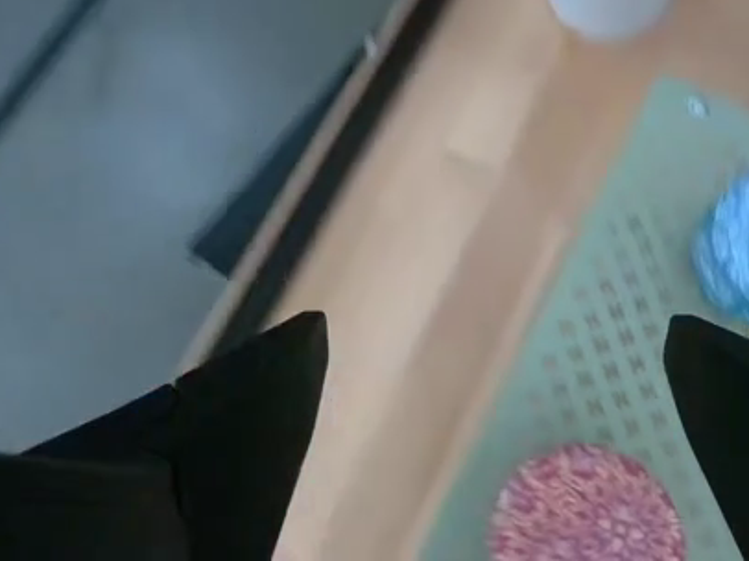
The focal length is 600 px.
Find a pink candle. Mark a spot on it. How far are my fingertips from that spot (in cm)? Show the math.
Where the fingertips would meet: at (494, 339), depth ≈ 11.0 cm
Pink candle: at (585, 502), depth ≈ 19.7 cm
Forward = object depth - fingertip depth = 19.7 - 11.0 = 8.7 cm
Right of the fingertips ≈ 3.9 cm
Down from the fingertips ≈ 7.0 cm
Straight-line distance = √(forward² + right² + down²) = √(8.7² + 3.9² + 7.0²) = 11.8 cm
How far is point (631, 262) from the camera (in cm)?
26.9
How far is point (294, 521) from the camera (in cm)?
36.4
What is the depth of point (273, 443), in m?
0.08
